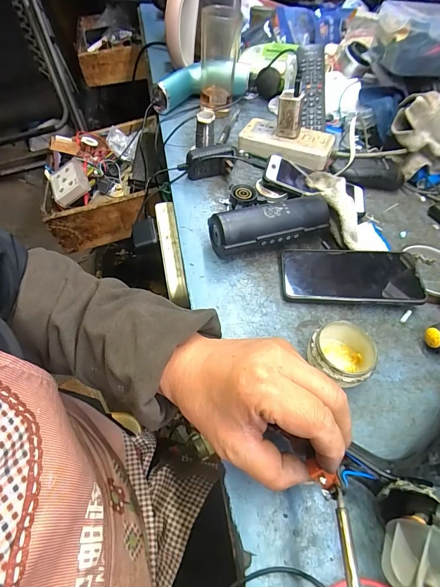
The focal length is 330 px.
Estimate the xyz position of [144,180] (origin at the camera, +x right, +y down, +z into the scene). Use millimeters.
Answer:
(-155, -232, 676)

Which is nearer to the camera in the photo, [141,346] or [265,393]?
[265,393]

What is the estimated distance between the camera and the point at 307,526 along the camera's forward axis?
0.851 feet

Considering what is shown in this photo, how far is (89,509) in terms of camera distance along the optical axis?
0.232m

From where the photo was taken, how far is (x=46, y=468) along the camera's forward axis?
0.635 ft

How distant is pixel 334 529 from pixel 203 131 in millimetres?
528

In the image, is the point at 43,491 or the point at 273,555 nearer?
the point at 43,491

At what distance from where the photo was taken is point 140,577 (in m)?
0.272

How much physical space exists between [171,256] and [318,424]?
12.41 inches

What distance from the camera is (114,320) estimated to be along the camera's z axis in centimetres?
27.0

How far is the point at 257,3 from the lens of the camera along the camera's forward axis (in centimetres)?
82.9

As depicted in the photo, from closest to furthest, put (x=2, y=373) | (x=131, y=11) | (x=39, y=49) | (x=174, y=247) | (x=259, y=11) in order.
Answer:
(x=2, y=373), (x=174, y=247), (x=259, y=11), (x=131, y=11), (x=39, y=49)

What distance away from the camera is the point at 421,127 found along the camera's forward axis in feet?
1.638

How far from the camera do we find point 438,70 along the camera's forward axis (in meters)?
0.573

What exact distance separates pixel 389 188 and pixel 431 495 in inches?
17.99

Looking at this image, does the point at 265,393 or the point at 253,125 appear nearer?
the point at 265,393

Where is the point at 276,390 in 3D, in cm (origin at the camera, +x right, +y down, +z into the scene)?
(3.4, 5.8, 19.9)

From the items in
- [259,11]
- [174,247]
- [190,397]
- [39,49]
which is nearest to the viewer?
[190,397]

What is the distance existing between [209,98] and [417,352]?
55.0cm

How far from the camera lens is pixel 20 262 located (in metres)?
0.303

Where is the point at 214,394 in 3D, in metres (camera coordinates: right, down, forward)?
(-0.003, 0.067, 0.220)

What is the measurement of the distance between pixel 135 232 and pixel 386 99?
0.486m

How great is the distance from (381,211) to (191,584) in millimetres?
531
